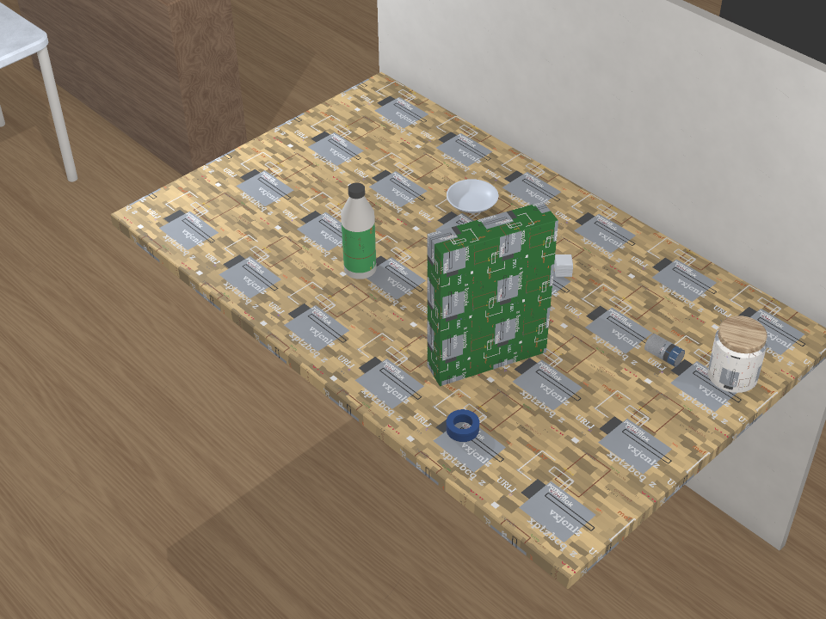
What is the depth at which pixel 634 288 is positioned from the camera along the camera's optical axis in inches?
91.38

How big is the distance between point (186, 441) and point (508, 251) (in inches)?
46.21

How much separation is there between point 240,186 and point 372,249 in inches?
15.27

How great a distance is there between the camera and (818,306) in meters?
2.238

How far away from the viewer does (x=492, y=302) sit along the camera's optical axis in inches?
81.15

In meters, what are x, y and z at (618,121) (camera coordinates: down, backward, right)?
(-0.352, -2.380, 0.385)

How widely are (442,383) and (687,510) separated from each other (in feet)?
2.809

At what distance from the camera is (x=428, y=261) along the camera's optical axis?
6.592ft

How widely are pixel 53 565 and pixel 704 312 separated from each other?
55.96 inches

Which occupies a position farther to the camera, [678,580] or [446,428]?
[678,580]

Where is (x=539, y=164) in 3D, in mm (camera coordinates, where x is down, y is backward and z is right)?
(-296, -2596, 258)

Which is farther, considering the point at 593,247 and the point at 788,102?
the point at 593,247

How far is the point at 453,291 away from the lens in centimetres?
200.6

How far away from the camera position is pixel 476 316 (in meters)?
2.068

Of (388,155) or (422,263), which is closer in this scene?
(422,263)

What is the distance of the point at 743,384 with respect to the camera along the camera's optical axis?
6.924 ft

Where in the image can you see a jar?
(737, 354)

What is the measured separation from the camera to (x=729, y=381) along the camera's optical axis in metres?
2.109
